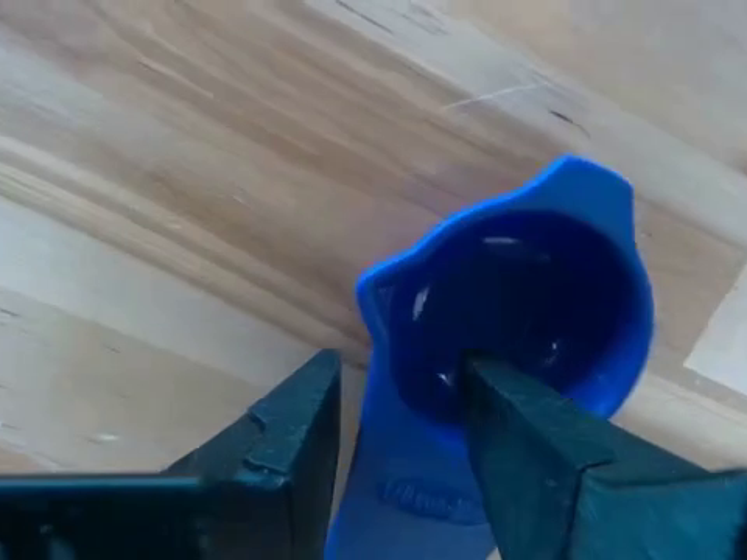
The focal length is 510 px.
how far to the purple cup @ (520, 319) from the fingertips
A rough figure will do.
approximately 3 centimeters
